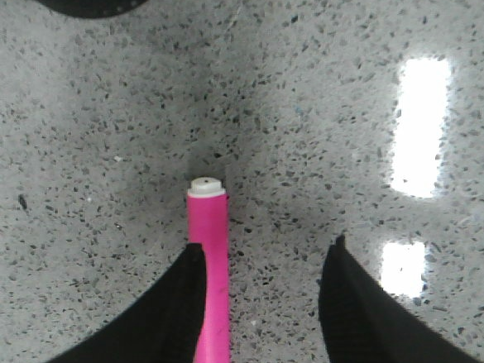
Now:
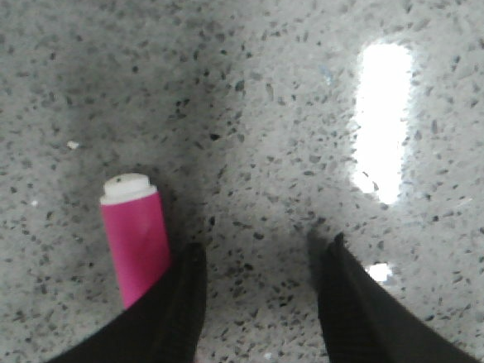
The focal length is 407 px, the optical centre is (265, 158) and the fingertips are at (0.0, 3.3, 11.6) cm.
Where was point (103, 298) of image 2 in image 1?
[134, 272]
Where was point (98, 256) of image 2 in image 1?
[132, 240]
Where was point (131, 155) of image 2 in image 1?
[158, 167]
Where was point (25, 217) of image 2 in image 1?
[82, 209]
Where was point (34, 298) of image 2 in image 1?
[85, 270]
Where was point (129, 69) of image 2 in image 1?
[159, 106]
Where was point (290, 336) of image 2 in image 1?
[270, 308]
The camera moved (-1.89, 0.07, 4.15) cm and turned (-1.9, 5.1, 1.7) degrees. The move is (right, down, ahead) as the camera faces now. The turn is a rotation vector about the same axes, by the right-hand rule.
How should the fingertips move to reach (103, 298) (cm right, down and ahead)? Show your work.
In image 1: (134, 272)
Lens distortion: small
With the camera's turn undone = (134, 272) rotated by (1.9, -5.1, -1.7) degrees = (98, 266)
Parallax in y = 266 - 298 = -32 px
Pixels from centre = 266 - 158 = 108 px
Depth = (focal length * move down - pixels from centre * move ahead) / parallax = (407 * 0.07 - 108 * 4.15) / (-32) = (28.49 - 448.2) / (-32) = -419.71 / (-32) = 13.1 cm
Right of the camera = (x - centre x) * depth / focal length = (103 - 265) * 13.1 / 407 = -5.2 cm
Down from the camera = (y - centre y) * depth / focal length = (298 - 158) * 13.1 / 407 = 4.5 cm
From the fingertips = (right, down, depth) - fingertips = (-5.2, 4.5, 13.1) - (0.0, 3.3, 11.6) = (-5.2, 1.2, 1.5) cm
Between the fingers? no
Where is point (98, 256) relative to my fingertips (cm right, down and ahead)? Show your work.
In image 1: (132, 240)
Lens distortion: small
With the camera's turn undone = (132, 240) rotated by (1.9, -5.1, -1.7) degrees = (94, 233)
Parallax in y = 233 - 256 = -23 px
Pixels from centre = 233 - 158 = 75 px
Depth = (focal length * move down - pixels from centre * move ahead) / parallax = (407 * 0.07 - 75 * 4.15) / (-23) = (28.49 - 311.25) / (-23) = -282.76 / (-23) = 12.3 cm
Right of the camera = (x - centre x) * depth / focal length = (98 - 265) * 12.3 / 407 = -5.0 cm
Down from the camera = (y - centre y) * depth / focal length = (256 - 158) * 12.3 / 407 = 3.0 cm
From the fingertips = (right, down, depth) - fingertips = (-5.0, 3.0, 12.3) - (0.0, 3.3, 11.6) = (-5.0, -0.3, 0.7) cm
Between the fingers? maybe
